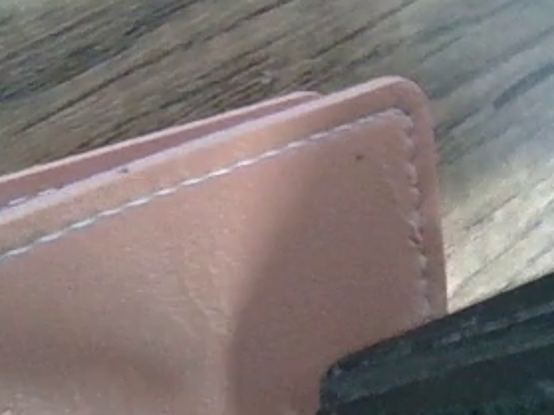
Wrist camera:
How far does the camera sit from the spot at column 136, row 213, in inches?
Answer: around 3.0 in
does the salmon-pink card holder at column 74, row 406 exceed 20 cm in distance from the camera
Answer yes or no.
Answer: no
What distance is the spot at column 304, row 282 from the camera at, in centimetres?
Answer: around 8.7 cm
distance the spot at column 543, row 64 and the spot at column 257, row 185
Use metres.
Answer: around 0.064 m
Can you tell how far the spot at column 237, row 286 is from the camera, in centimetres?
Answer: around 8.3 cm
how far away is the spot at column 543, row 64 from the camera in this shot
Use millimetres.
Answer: around 125 mm
